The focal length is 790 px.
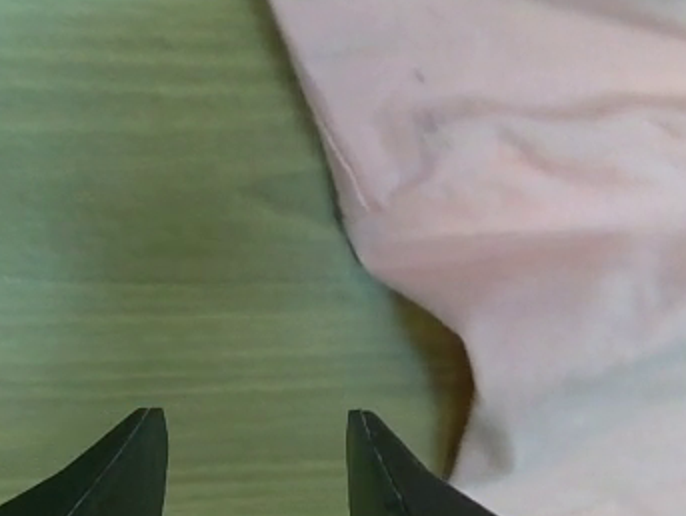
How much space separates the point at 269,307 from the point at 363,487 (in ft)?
0.334

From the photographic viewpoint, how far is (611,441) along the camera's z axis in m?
0.245

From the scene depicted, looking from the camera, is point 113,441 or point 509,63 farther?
point 509,63

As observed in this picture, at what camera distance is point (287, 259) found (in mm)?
206

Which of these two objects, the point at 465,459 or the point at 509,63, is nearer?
the point at 509,63

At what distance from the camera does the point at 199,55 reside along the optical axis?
0.614ft

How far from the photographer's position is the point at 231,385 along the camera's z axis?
0.697 feet

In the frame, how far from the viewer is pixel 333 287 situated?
211 mm

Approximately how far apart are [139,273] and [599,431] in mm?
147

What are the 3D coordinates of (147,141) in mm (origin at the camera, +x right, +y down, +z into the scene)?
(-48, -28, 190)

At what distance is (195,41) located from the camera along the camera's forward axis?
7.32 inches

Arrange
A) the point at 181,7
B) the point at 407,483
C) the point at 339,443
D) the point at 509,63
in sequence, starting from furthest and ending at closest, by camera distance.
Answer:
the point at 339,443 → the point at 509,63 → the point at 181,7 → the point at 407,483

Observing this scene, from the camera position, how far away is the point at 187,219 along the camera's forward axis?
197mm

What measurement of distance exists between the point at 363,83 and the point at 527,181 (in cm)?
5.2

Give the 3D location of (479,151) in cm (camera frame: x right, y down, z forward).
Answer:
(3.5, -2.7, 20.9)

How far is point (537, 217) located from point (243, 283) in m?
0.081

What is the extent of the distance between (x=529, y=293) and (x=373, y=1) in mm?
90

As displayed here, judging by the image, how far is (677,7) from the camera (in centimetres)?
20.9

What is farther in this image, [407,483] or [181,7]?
[181,7]

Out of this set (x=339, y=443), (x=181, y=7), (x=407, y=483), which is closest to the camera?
(x=407, y=483)

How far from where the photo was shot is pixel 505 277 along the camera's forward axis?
0.221 metres

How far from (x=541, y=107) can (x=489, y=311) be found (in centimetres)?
5.6

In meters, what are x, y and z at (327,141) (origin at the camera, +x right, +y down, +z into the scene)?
(-0.004, -0.029, 0.199)
